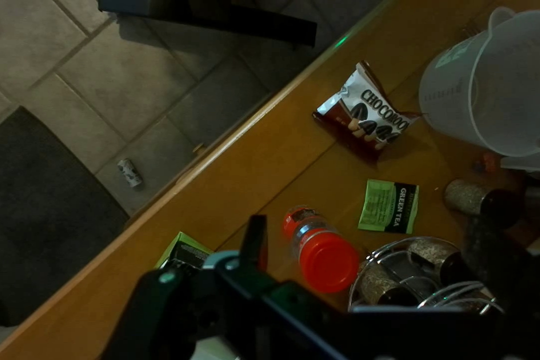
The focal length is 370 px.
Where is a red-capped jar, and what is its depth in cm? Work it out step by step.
Position in the image: (325, 253)
Opposite edges: (300, 267), (336, 231)
Size in pixels = sqrt((336 - 300)^2 + (267 - 231)^2) = 51 px
Actual size ≈ 5.0 cm
Depth = focal length * actual size / size in pixels = 370 * 5.0 / 51 = 36.3 cm
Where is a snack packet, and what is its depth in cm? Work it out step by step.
Position in the image: (358, 116)
Opposite edges: (340, 90), (393, 140)
Size in pixels = sqrt((393 - 340)^2 + (140 - 90)^2) = 73 px
Actual size ≈ 8.7 cm
Depth = focal length * actual size / size in pixels = 370 * 8.7 / 73 = 44.1 cm
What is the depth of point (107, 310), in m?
0.436
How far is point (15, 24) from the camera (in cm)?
114.3
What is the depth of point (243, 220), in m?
0.445
